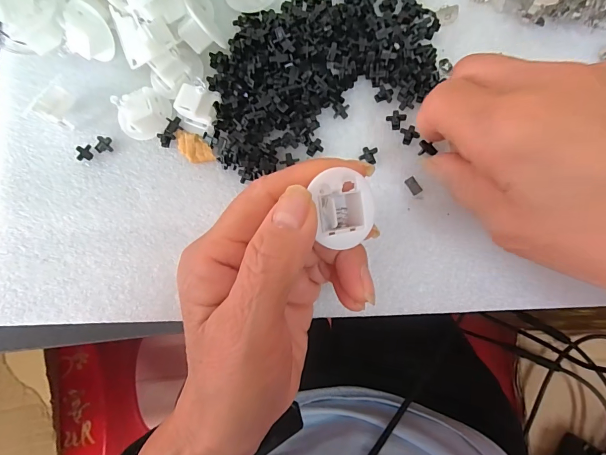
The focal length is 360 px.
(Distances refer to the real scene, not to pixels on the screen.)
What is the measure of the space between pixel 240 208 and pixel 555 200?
11.1 cm

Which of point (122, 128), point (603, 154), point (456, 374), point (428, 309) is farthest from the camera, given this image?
point (456, 374)

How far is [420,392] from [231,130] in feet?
0.85

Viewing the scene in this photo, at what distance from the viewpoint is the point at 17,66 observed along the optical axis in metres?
0.23

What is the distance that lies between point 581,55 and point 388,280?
165 millimetres

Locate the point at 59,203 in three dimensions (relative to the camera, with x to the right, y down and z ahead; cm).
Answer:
(-14.8, -1.4, 22.1)

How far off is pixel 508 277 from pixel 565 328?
0.33 meters

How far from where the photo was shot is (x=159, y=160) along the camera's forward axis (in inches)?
8.63

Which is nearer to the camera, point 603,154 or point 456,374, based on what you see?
point 603,154

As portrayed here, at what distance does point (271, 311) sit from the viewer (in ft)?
0.42

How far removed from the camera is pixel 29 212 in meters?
0.22

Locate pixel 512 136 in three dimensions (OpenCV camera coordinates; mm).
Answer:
(69, -30, 120)

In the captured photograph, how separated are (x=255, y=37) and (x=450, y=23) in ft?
0.37

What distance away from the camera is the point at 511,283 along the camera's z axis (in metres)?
0.19

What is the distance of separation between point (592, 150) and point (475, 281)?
0.320ft

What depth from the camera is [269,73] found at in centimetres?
20.7

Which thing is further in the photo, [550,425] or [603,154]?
[550,425]

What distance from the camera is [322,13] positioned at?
8.47 inches

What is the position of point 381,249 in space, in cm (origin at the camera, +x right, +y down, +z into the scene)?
(4.3, 1.2, 20.2)

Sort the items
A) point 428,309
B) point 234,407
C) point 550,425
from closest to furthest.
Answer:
1. point 234,407
2. point 428,309
3. point 550,425

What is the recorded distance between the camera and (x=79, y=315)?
210mm

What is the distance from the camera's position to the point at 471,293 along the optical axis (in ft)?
0.63

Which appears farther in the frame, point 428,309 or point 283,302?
point 428,309
